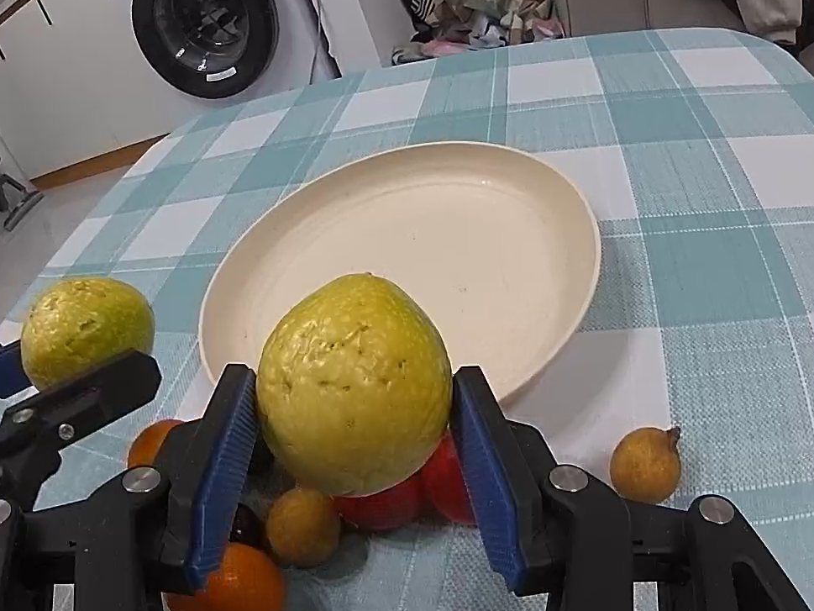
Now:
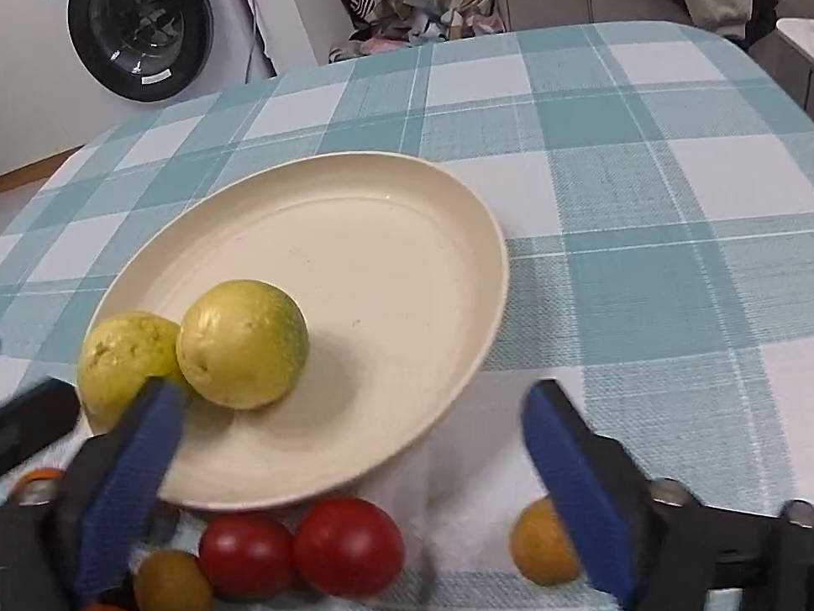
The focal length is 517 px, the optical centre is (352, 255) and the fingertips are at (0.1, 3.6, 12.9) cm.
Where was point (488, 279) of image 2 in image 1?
[581, 254]
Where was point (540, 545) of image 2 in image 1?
[638, 465]
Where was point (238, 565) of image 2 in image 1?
[367, 501]
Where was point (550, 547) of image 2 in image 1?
[647, 466]
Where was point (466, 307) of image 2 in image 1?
[561, 278]
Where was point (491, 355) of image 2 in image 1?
[585, 319]
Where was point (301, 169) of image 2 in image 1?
[401, 157]
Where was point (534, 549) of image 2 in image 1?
[632, 469]
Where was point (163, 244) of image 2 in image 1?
[271, 224]
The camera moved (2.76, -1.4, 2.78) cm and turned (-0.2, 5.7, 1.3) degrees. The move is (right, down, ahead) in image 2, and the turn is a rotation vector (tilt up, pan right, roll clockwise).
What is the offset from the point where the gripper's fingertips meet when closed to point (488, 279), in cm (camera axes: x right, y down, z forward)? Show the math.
In image 1: (581, 254)
Lens distortion: too large to triangulate
Depth ~ 20.4 cm
Right of the camera = (x - centre x) * depth / focal length = (488 - 352) * 20.4 / 517 = 5.4 cm
Down from the camera = (y - centre y) * depth / focal length = (279 - 255) * 20.4 / 517 = 0.9 cm
From the fingertips = (right, down, depth) - fingertips = (5.4, 0.9, 20.4) - (0.1, 3.6, 12.9) = (5.3, -2.7, 7.5) cm
Between the fingers? no
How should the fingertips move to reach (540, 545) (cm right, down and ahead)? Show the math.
In image 1: (638, 465)
Lens distortion: too large to triangulate
Depth ~ 11.7 cm
Right of the camera ~ 5.1 cm
Down from the camera ~ 7.8 cm
From the fingertips = (right, down, depth) - fingertips = (5.1, 7.8, 11.7) - (0.1, 3.6, 12.9) = (5.0, 4.2, -1.2) cm
Between the fingers? no
